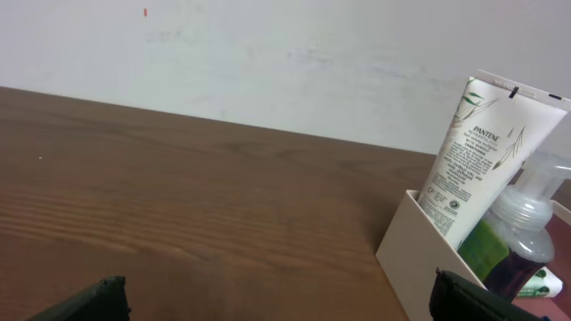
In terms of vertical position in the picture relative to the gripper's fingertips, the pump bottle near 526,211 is further up.
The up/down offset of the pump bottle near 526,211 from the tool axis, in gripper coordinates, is 0.065 m down.
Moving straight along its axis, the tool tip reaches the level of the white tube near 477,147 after 0.169 m.
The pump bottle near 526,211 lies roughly 0.263 m from the fingertips.
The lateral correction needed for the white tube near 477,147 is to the right.
